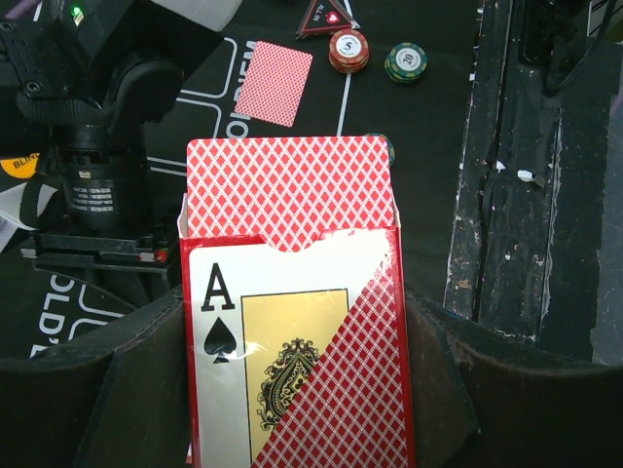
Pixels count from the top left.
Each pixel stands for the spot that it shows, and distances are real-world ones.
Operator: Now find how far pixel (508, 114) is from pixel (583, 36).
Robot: 13.2 centimeters
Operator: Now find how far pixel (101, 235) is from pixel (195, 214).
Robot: 18.5 centimeters
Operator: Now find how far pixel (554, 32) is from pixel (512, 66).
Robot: 6.3 centimeters
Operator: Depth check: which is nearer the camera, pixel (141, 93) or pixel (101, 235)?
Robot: Pixel (141, 93)
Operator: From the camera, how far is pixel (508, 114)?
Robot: 41.6 centimeters
